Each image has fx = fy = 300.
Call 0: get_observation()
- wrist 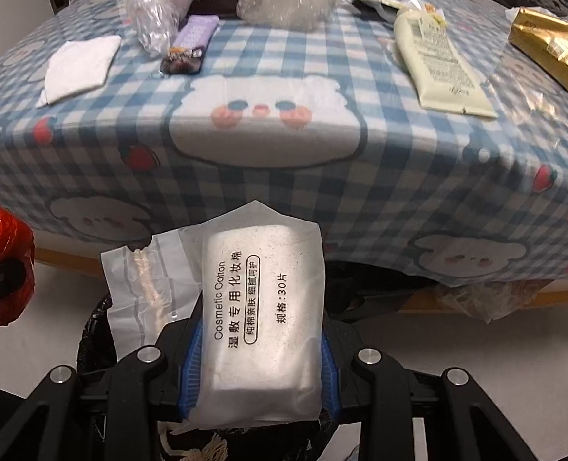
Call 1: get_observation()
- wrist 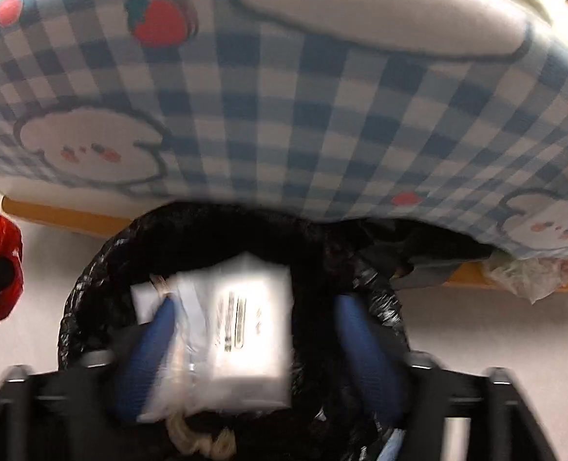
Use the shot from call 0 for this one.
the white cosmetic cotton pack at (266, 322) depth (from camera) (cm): 9.2
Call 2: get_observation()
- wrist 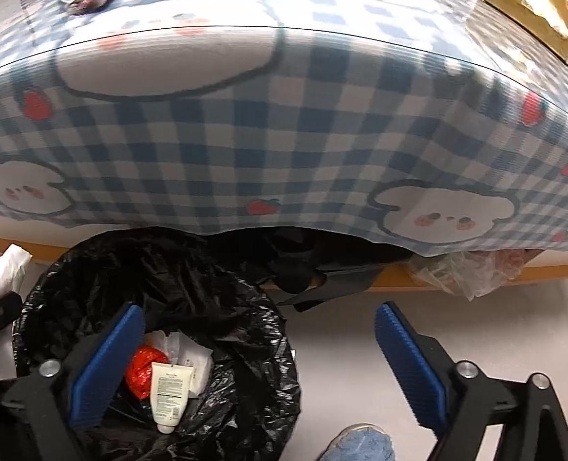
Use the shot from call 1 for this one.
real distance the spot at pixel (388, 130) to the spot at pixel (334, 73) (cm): 3.7
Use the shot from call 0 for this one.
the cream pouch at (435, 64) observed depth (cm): 16.7
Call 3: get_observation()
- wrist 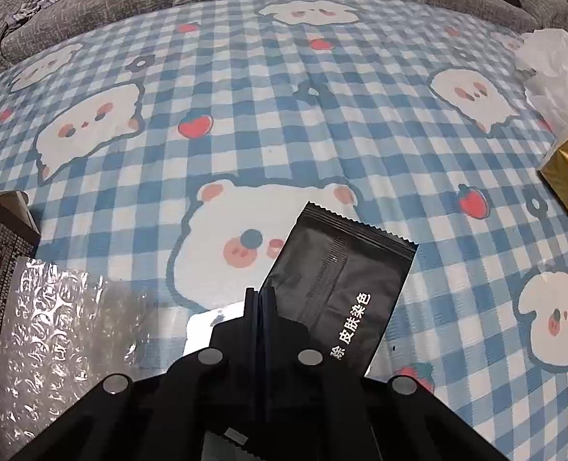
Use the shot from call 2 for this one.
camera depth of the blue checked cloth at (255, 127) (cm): 13.5
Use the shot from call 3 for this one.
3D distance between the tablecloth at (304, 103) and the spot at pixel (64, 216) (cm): 17.4
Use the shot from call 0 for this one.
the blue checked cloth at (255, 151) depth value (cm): 15.5
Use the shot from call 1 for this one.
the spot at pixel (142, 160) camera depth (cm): 15.8
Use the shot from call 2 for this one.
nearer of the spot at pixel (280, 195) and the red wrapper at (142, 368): spot at pixel (280, 195)
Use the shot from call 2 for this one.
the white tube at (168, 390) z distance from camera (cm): 38.2
